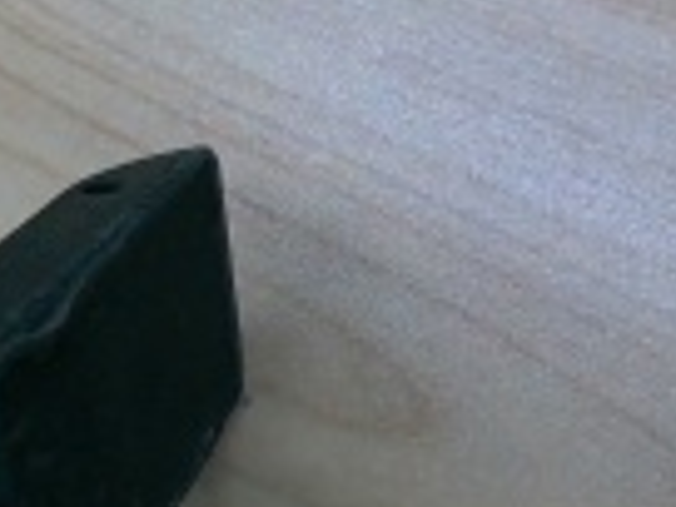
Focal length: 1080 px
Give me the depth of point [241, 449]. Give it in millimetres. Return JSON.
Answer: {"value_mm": 104}
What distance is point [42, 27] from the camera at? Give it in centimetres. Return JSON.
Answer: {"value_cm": 12.7}
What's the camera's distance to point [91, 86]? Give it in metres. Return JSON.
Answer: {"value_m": 0.123}
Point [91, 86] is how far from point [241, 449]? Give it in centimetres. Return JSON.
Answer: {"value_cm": 4.4}
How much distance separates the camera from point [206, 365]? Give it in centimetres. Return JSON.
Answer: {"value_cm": 9.2}
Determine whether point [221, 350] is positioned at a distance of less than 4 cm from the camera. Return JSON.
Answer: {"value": false}
